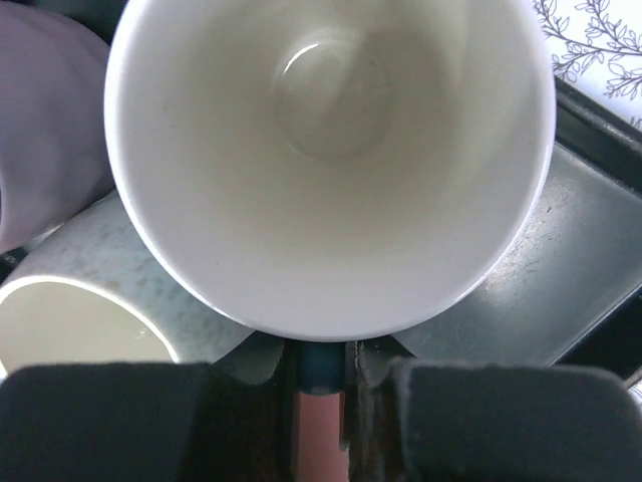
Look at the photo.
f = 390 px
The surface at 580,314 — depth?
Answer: Close to 0.190 m.
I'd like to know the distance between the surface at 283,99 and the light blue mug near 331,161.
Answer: It comes to 0.027 m.
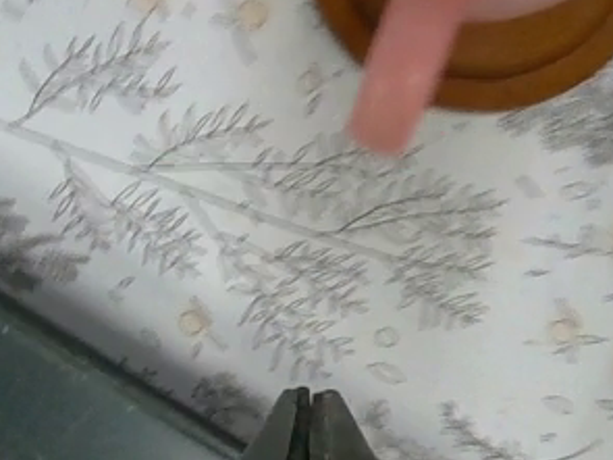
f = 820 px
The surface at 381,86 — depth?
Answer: Close to 0.157 m.
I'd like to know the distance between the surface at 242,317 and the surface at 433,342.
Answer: It comes to 0.061 m.
